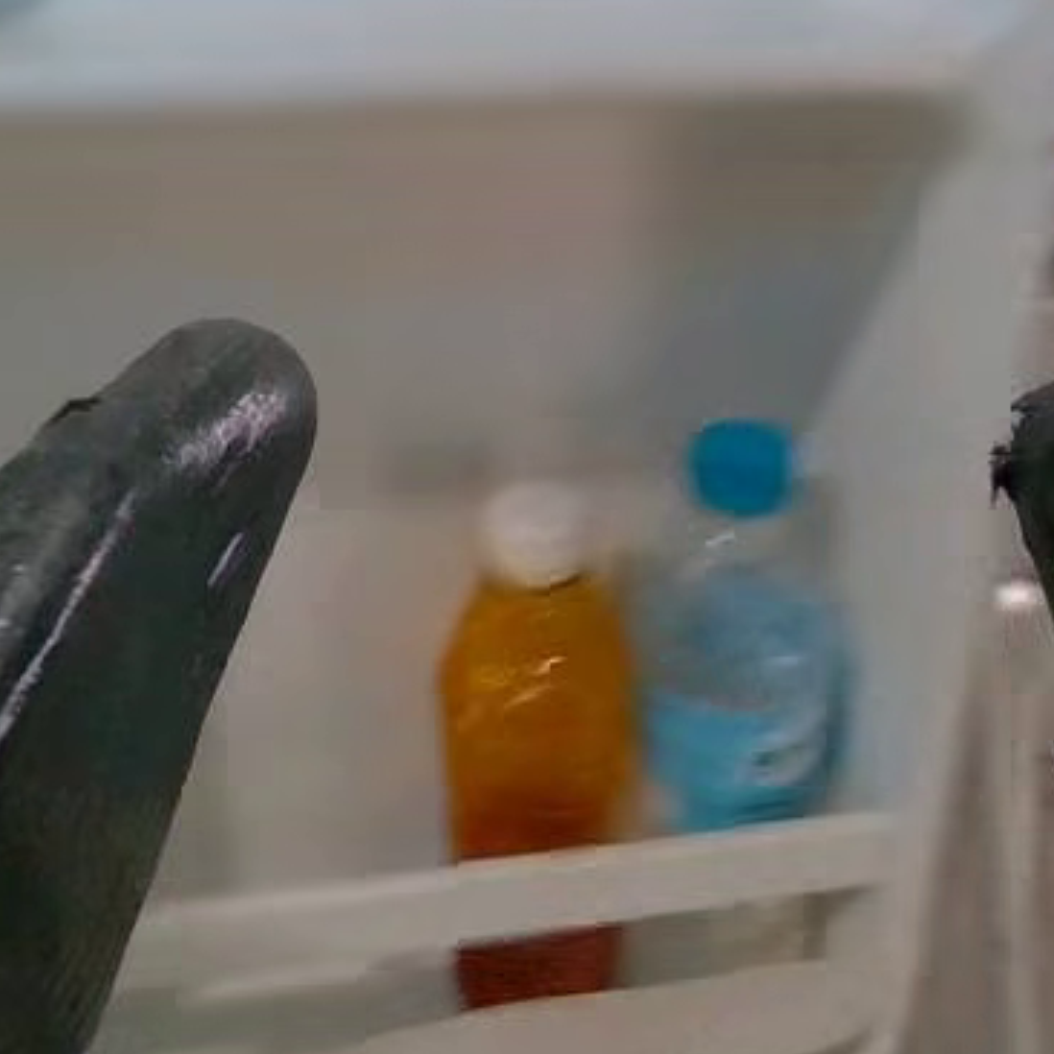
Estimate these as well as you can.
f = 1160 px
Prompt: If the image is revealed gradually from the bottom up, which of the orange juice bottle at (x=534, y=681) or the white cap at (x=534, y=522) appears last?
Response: the white cap

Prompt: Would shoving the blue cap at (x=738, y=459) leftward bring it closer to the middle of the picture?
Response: yes

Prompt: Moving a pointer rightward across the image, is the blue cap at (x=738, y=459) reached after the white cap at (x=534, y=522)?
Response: yes

